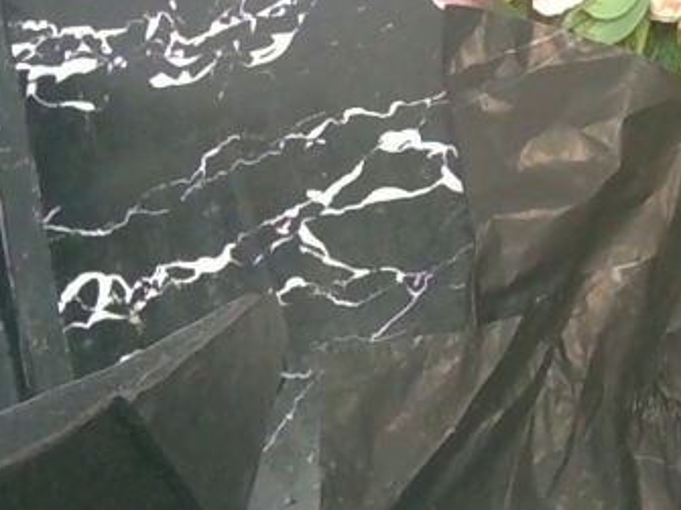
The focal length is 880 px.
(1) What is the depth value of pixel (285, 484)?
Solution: 16.5 in.
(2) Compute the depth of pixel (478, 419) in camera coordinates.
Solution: 13.1 in.
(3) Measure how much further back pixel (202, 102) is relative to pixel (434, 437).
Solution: 6.0 in.
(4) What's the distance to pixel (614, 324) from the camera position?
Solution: 13.7 in.
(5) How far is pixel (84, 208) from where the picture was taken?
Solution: 19.0 in.
